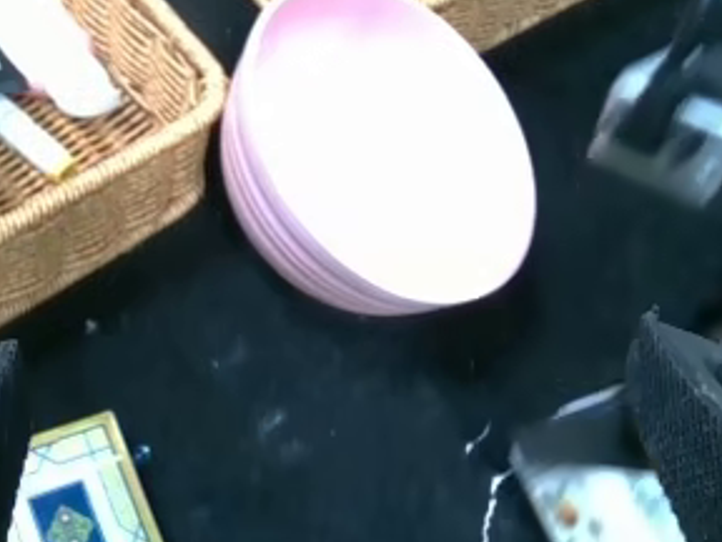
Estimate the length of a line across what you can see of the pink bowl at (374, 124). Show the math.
Physical size ≈ 14.6 cm
Edge pixels: (259, 24), (509, 274)
Apparent size = √((509 − 259)² + (274 − 24)²) = 354 px
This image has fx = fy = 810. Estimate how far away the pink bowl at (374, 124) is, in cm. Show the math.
Depth = focal length × physical size ÷ apparent size = 810 × 14.6 ÷ 354 = 33.4 cm
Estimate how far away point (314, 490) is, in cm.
34.6
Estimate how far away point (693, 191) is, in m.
0.228
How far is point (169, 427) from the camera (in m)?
0.345
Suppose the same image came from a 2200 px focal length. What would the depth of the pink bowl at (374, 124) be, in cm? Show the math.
Depth = focal length × physical size ÷ apparent size = 2200 × 14.6 ÷ 354 = 90.7 cm
